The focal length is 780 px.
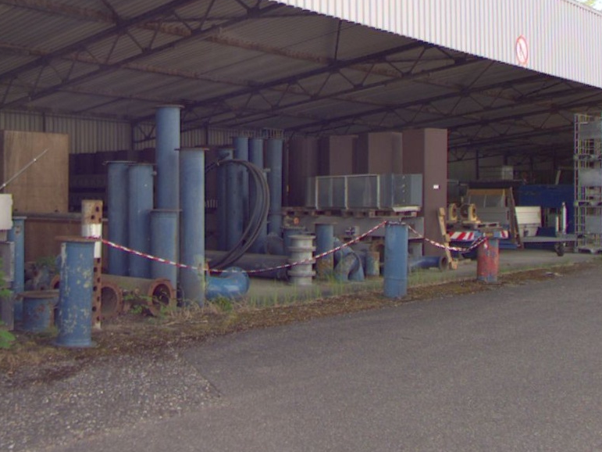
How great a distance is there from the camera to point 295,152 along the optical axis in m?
18.2

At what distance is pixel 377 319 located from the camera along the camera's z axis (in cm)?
934

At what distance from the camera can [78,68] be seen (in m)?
19.5

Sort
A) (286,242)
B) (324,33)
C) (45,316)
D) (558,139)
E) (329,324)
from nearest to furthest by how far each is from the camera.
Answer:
1. (45,316)
2. (329,324)
3. (286,242)
4. (324,33)
5. (558,139)

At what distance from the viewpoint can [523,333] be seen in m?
8.74

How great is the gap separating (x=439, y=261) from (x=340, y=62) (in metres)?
8.03

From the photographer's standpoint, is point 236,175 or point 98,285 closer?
point 98,285

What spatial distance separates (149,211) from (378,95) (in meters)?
19.9

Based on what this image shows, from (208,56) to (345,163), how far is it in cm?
510

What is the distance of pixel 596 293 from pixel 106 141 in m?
17.5

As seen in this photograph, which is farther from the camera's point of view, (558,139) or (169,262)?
(558,139)

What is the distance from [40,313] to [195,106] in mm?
19714

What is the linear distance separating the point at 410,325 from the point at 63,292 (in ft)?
12.6

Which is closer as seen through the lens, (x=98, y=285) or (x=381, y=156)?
(x=98, y=285)

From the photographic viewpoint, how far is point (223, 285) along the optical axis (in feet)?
32.8

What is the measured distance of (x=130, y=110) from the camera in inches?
1024

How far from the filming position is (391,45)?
2057 centimetres

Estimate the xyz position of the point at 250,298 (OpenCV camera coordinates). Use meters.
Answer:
(-0.67, 0.90, 10.17)

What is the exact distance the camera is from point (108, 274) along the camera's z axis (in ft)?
30.9

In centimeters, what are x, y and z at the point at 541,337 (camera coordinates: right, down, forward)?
(235, 107, 861)

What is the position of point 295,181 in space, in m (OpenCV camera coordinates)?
(-0.17, -0.99, 18.16)

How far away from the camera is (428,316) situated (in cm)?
979

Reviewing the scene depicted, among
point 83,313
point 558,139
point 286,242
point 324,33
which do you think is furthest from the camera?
point 558,139
